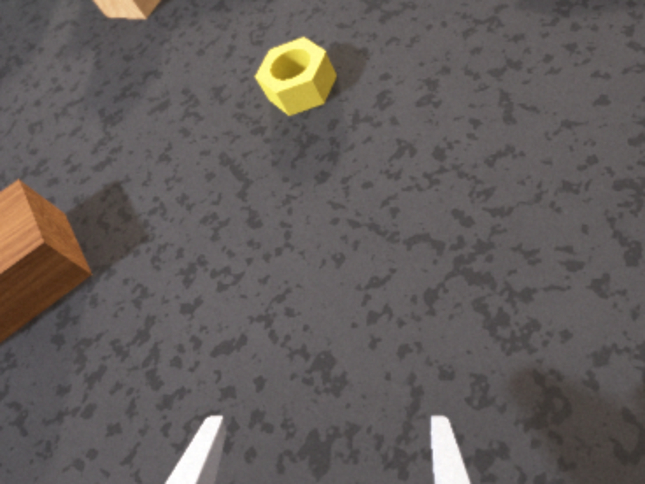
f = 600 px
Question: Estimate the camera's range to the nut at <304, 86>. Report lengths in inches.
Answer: 8.9 inches

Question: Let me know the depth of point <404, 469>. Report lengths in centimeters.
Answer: 15.7 centimeters

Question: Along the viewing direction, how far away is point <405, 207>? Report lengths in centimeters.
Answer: 19.7 centimeters

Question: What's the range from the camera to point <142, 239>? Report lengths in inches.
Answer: 9.2 inches

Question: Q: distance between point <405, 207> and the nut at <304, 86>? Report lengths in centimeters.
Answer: 6.6 centimeters

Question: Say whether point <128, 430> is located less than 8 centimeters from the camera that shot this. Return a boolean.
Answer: false

